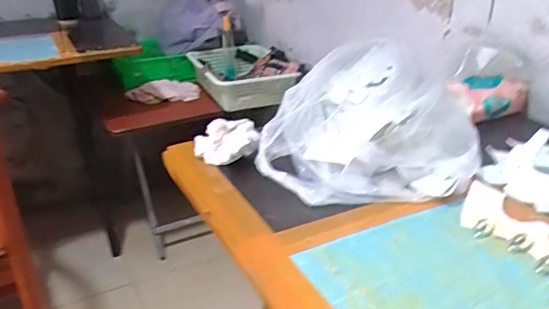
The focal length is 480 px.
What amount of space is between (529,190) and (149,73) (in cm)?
178.9

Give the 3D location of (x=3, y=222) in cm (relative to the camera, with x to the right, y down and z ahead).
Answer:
(-64.2, 16.1, 114.8)

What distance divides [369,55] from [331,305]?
17.73 inches

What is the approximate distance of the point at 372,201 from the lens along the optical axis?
58.7 cm

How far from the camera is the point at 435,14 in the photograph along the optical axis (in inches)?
40.59

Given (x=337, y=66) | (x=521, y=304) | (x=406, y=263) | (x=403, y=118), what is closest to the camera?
(x=521, y=304)

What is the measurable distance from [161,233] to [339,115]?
1.359 meters

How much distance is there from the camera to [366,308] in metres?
0.432

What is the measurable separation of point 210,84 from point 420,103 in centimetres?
114.9

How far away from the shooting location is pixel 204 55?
7.082 feet

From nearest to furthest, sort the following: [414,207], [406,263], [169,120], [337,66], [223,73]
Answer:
[406,263], [414,207], [337,66], [169,120], [223,73]

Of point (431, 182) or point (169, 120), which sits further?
point (169, 120)

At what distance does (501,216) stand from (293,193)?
243 mm

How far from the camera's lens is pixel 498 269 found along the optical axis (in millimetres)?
480

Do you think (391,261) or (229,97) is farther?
(229,97)

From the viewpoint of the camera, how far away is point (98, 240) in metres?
1.934

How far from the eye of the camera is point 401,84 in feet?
2.303

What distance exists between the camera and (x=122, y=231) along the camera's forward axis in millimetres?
2607

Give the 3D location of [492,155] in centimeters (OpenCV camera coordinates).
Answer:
(30.2, 0.1, 67.0)

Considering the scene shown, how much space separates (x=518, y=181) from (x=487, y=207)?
0.264 ft

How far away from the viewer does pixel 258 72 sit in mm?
1852

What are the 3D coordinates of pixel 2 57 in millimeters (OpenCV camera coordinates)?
(-843, -301, 1500)

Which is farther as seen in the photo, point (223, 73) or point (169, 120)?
point (223, 73)
